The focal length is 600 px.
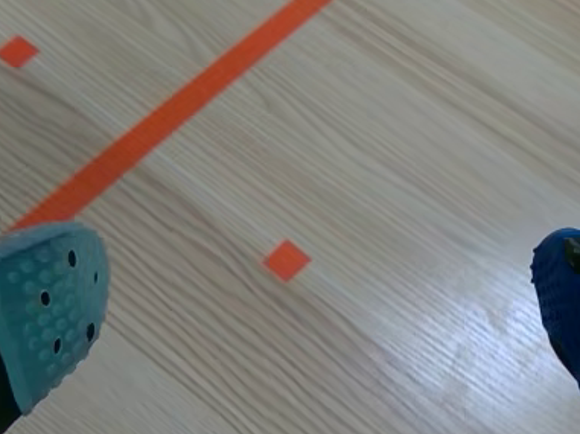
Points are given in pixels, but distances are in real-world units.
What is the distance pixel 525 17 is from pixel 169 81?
0.260 m

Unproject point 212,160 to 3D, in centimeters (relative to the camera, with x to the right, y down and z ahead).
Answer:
(-4.5, -3.3, 36.4)

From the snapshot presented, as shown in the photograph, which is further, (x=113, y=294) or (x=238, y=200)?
(x=238, y=200)

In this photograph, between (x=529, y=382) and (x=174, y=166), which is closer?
(x=529, y=382)

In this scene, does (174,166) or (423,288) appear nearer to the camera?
(423,288)

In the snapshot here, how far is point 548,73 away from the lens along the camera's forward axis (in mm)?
403

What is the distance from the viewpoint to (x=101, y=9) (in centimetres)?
41.5

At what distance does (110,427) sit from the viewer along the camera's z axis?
294 millimetres

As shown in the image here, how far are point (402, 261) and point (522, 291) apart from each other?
7.2cm

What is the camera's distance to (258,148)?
14.48 inches

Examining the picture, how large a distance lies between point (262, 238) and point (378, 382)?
10.2cm

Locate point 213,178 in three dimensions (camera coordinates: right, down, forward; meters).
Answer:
(-0.043, -0.022, 0.358)

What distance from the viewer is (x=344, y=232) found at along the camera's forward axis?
344mm

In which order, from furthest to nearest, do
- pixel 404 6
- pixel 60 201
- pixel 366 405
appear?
pixel 404 6
pixel 60 201
pixel 366 405

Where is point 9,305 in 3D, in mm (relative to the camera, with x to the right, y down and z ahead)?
(-43, 14, 99)

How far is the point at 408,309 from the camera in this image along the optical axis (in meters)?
0.322

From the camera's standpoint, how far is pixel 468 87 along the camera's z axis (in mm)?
395

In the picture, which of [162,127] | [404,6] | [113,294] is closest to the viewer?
[113,294]

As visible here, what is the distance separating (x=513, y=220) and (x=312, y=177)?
125 mm

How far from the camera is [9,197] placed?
0.350 metres

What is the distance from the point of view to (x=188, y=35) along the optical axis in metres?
0.407

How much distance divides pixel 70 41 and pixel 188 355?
221mm

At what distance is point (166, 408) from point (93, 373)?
0.040 metres
